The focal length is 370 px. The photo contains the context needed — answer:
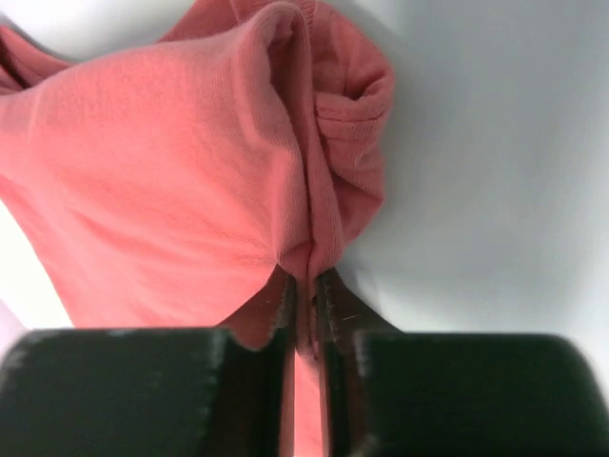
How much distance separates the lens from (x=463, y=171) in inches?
4.01

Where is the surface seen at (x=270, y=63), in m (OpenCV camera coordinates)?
(-0.011, -0.049, 0.108)

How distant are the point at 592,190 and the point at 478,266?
37 mm

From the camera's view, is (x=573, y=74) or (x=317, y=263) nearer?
(x=573, y=74)

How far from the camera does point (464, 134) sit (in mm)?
96

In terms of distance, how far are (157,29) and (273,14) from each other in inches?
2.13

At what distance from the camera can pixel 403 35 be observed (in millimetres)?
90

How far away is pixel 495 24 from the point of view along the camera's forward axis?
8.0 centimetres

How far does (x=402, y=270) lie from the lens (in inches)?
5.21

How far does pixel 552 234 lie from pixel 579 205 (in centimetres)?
1.1

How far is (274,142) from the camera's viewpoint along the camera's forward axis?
11.5 cm

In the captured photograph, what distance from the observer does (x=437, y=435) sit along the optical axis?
0.028m

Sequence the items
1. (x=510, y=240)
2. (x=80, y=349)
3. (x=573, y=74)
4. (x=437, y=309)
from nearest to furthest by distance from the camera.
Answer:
(x=80, y=349) → (x=573, y=74) → (x=510, y=240) → (x=437, y=309)

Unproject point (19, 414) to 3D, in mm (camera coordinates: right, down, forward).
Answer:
(-23, 15, 30)

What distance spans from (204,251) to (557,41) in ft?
0.439

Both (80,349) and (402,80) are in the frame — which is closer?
(80,349)

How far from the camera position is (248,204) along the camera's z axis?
0.441ft

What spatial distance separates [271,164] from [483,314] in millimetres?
87

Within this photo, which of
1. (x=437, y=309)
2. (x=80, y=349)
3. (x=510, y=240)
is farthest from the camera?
(x=437, y=309)

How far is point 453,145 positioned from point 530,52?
1.05 inches

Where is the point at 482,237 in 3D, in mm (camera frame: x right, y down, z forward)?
(52, 2, 110)

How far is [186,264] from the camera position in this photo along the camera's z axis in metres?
0.165

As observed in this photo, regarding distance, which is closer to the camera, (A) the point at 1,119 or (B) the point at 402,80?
(B) the point at 402,80
